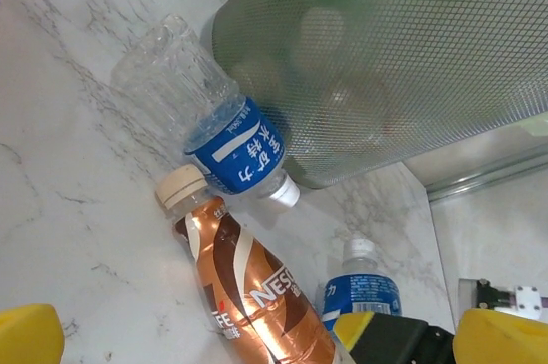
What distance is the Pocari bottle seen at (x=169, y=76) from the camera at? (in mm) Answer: Maybe 241 millimeters.
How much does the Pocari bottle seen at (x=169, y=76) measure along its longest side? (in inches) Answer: 5.5 inches or so.
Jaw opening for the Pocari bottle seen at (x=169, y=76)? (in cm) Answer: Looks like 7.1 centimeters.
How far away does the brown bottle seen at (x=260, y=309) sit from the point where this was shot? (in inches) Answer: The brown bottle seen at (x=260, y=309) sits about 9.3 inches away.
